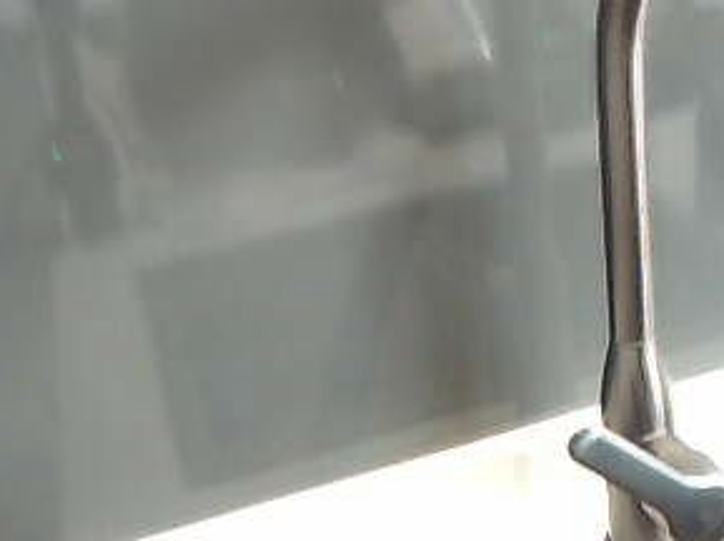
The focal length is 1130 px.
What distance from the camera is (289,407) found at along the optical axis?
0.647 meters

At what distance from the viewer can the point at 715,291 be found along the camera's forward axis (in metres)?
0.710

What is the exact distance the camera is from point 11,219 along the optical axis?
1.834 feet

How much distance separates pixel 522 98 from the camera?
61.6cm

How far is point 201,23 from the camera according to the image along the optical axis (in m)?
0.548

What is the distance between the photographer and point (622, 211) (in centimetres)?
56.4

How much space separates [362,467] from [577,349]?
150 millimetres

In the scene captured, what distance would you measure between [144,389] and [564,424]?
258 mm

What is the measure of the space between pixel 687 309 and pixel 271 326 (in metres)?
0.268

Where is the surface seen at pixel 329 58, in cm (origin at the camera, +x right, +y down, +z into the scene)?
(-1.6, -10.8, 57.4)

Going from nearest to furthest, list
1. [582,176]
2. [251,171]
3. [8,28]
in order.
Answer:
[8,28] → [251,171] → [582,176]

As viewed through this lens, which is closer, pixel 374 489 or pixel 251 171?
pixel 251 171

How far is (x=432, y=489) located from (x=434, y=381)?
0.064m

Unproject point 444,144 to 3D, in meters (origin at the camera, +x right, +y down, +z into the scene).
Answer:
(0.045, -0.069, 0.612)

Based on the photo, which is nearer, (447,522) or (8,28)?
(8,28)

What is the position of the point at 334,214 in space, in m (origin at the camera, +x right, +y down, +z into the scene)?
(-0.015, -0.030, 0.609)

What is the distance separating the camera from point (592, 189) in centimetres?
65.3

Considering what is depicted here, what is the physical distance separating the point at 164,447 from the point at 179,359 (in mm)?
54

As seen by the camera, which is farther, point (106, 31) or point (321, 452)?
point (321, 452)

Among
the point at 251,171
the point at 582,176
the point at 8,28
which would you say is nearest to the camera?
the point at 8,28

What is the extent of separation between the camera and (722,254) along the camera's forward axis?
0.701 m

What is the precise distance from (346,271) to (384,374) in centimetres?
7.2

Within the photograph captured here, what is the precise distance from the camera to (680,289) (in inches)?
27.61
